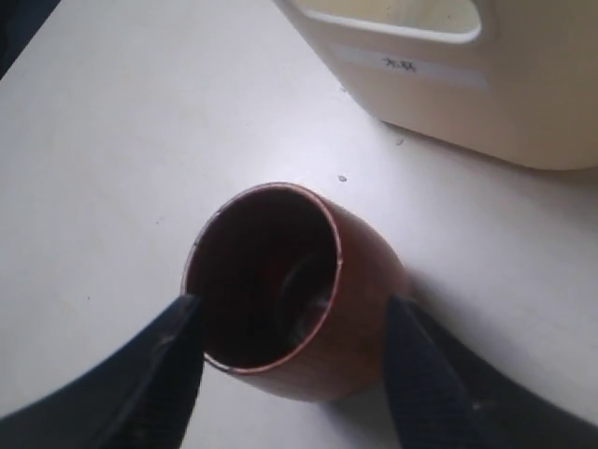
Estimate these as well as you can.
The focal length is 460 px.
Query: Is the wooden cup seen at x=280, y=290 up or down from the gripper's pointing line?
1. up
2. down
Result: 2.
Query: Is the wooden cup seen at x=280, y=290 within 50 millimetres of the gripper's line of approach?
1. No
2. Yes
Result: 2.
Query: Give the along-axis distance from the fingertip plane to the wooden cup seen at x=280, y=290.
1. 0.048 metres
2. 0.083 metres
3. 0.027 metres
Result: 2.
